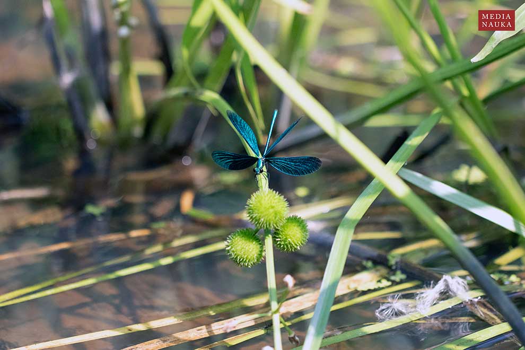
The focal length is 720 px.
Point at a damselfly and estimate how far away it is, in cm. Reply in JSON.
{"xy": [263, 157], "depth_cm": 38.3}
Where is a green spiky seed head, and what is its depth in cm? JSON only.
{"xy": [267, 209], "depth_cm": 34.8}
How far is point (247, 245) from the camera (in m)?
0.35
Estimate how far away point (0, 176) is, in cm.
56.9
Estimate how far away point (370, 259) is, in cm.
45.5
